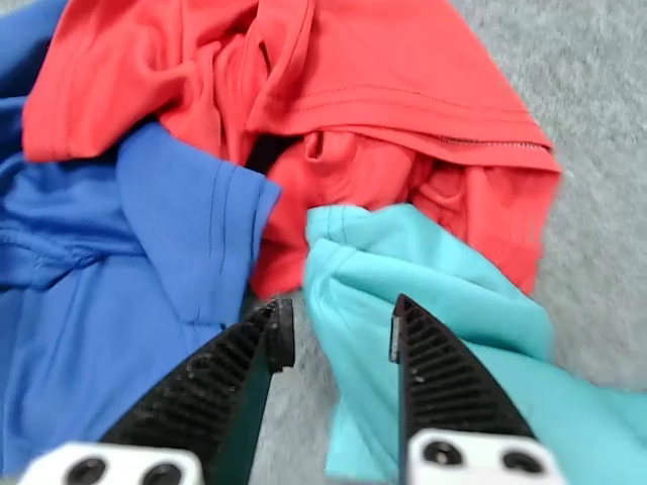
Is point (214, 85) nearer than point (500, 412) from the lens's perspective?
No

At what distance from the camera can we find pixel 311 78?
22.9 cm

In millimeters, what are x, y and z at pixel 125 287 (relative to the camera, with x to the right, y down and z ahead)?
(-92, 25, 228)

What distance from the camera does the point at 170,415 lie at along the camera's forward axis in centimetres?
8.5

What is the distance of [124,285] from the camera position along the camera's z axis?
22.8 centimetres

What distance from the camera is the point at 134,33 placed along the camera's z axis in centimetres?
22.0

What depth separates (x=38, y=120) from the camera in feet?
0.715

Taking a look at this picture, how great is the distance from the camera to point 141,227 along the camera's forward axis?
0.696 ft

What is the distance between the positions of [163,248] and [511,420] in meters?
0.165

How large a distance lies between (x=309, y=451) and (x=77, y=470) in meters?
0.164

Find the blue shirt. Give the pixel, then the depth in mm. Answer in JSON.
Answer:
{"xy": [92, 263], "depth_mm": 229}

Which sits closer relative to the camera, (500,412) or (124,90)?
(500,412)

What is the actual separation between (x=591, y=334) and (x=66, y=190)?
0.893 feet

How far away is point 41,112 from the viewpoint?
21.8 centimetres

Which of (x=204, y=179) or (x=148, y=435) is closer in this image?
(x=148, y=435)

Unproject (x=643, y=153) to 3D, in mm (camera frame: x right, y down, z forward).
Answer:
(185, -47, 257)

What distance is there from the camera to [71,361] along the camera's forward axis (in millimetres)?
219

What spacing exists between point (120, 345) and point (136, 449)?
16.1cm
